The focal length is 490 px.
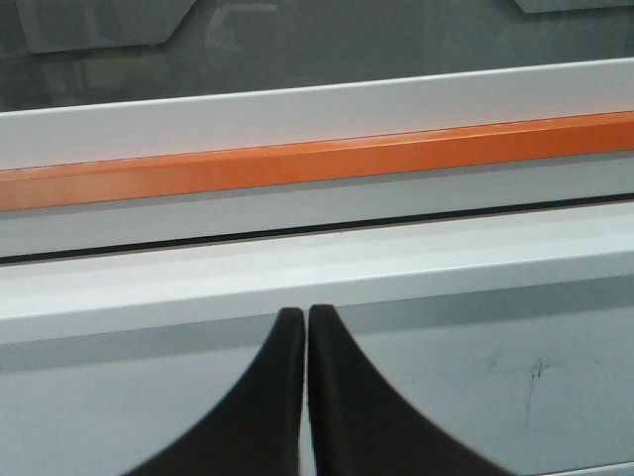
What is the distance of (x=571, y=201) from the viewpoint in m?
0.373

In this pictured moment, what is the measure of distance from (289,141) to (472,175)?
0.131 metres

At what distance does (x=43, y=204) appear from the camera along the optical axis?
1.038 feet

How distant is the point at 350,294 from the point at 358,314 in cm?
2.3

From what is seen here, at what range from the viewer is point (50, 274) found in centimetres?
31.1

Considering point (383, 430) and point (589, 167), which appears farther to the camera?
point (589, 167)

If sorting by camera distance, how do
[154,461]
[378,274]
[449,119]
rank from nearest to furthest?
[154,461] → [378,274] → [449,119]

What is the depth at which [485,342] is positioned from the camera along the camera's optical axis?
351 millimetres

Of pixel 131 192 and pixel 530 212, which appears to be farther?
pixel 530 212

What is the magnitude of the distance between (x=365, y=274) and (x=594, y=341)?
7.47 inches

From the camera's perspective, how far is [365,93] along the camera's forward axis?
32.8 centimetres

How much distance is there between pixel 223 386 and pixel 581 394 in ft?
0.900

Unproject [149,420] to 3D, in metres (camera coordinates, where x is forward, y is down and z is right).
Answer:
(0.344, 0.142, -0.110)

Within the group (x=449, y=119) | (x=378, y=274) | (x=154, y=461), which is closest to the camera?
(x=154, y=461)

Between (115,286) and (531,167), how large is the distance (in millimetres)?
293

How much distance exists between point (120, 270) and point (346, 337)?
257 mm

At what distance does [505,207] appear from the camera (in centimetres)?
36.9

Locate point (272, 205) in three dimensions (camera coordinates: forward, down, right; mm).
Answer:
(344, -9, -23)

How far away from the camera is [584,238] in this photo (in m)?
0.332

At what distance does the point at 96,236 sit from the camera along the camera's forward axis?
0.341 meters

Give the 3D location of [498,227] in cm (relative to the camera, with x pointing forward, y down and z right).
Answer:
(34.6, 0.7, 13.7)

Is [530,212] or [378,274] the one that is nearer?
[378,274]

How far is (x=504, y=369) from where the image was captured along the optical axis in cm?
36.1
